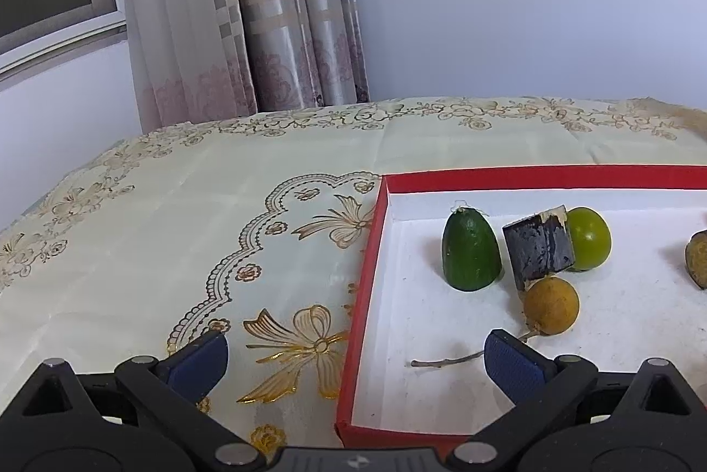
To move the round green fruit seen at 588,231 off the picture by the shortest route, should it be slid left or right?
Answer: Right.
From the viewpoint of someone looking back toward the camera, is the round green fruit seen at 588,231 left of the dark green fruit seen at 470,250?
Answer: Yes.
